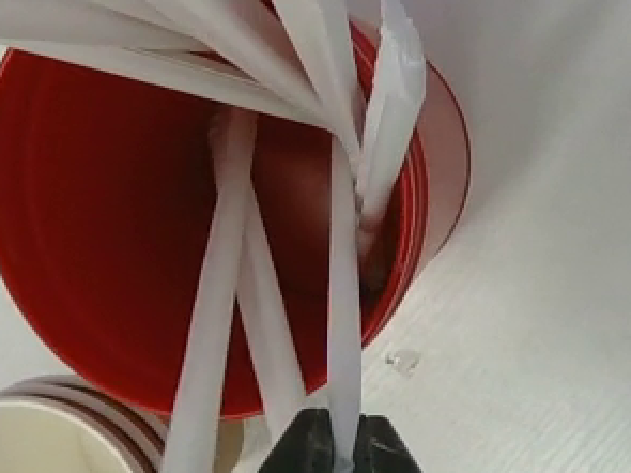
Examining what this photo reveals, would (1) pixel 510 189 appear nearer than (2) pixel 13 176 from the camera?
No

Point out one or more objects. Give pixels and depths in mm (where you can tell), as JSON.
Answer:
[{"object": "red cup", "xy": [105, 202], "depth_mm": 242}, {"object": "white wrapped stick", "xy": [345, 311]}]

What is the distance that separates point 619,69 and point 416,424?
6.24 inches

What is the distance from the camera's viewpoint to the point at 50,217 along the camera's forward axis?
0.222 m

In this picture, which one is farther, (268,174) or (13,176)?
(268,174)

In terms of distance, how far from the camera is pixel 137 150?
25.9 centimetres

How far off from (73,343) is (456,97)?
17.8 cm

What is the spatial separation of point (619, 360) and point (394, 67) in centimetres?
20.9

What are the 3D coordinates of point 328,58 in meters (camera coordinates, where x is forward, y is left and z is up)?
(0.162, -0.003, 0.033)

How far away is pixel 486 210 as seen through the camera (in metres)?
0.325

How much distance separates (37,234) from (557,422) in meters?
0.214

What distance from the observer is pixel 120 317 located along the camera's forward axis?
0.228 meters

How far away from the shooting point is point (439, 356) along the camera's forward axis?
0.337 metres

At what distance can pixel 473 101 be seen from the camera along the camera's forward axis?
322 mm

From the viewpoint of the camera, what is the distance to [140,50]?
0.170 metres

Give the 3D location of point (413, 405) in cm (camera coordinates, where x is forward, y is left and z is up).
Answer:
(34.2, -4.1, -7.0)

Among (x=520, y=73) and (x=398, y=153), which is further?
(x=520, y=73)

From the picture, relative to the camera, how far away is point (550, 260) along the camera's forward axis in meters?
0.322
